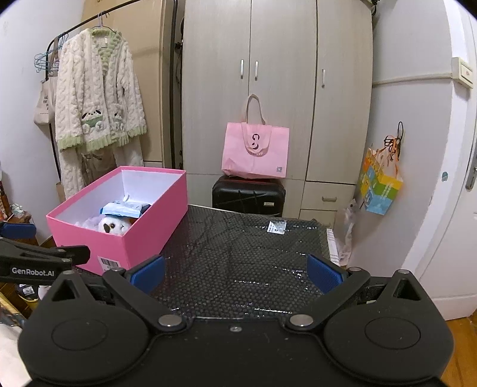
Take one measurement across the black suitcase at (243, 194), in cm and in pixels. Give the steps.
Actual span ≈ 34.8 cm
Edge pixels: (212, 191), (284, 198)
Apparent span = √((284 - 212)² + (198 - 191)²) = 72 px
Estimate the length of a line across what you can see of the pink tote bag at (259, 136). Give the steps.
Actual span ≈ 30.9 cm
Edge pixels: (225, 133), (288, 139)
Apparent span = √((288 - 225)² + (139 - 133)²) = 63 px
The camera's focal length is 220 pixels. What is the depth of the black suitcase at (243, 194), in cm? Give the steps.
Distance = focal length × actual span / apparent span = 220 × 34.8 / 72 = 106.3 cm
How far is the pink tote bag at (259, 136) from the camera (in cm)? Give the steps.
Distance = focal length × actual span / apparent span = 220 × 30.9 / 63 = 107.9 cm
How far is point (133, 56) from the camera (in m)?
1.016
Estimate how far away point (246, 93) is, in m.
1.024
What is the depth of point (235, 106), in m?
1.056
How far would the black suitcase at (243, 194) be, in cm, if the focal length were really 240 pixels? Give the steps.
Distance = focal length × actual span / apparent span = 240 × 34.8 / 72 = 116.0 cm
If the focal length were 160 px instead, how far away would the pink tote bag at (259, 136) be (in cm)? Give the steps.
Distance = focal length × actual span / apparent span = 160 × 30.9 / 63 = 78.5 cm
